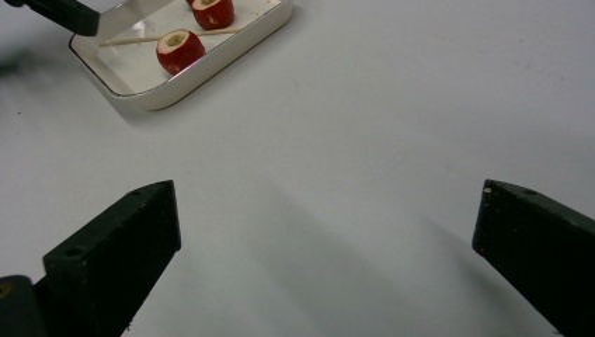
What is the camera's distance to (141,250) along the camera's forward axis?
0.071 m

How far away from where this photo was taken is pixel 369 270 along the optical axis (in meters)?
0.109

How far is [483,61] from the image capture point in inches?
6.21

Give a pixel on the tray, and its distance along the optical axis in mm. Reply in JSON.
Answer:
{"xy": [232, 48], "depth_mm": 196}

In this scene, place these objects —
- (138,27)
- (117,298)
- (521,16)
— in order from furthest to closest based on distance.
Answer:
(138,27) > (521,16) > (117,298)

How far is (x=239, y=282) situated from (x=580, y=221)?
102 mm

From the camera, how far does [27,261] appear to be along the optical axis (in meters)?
0.145

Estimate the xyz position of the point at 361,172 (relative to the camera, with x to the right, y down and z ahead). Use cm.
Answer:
(2.8, 0.2, 13.4)

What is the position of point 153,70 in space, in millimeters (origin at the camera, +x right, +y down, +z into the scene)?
(-104, -70, 219)

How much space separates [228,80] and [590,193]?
0.606 feet

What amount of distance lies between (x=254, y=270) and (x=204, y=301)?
2.2cm

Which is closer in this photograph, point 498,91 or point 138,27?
point 498,91

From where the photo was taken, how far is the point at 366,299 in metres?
0.103

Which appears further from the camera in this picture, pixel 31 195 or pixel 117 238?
pixel 31 195

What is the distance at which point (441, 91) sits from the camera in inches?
5.95

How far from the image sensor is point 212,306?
113 millimetres

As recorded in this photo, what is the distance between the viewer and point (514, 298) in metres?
0.094

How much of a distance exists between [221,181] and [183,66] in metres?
0.094
